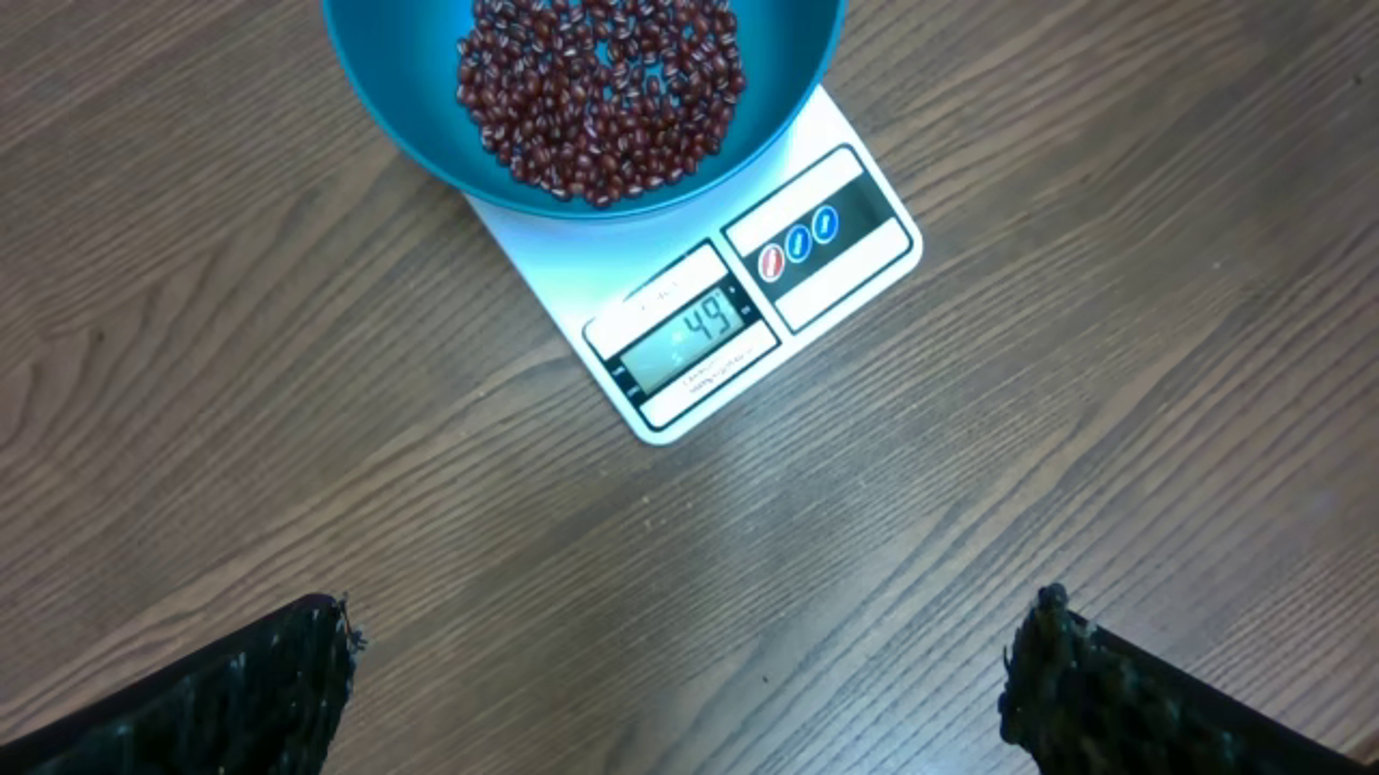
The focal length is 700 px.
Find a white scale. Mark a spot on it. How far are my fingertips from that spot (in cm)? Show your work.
Where the fingertips would meet: pixel (685, 637), depth ≈ 9.5 cm
White scale: pixel (692, 291), depth ≈ 30.0 cm
Forward = object depth - fingertip depth = 30.0 - 9.5 = 20.5 cm
Right of the fingertips ≈ 0.1 cm
Down from the fingertips ≈ -7.5 cm
Total distance = sqrt(forward^2 + right^2 + down^2) = sqrt(20.5^2 + 0.1^2 + (-7.5)^2) = 21.8 cm
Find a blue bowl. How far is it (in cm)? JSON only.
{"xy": [395, 35], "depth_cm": 25.0}
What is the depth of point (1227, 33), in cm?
33.0
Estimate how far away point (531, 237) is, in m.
0.297
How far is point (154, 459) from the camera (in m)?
0.312
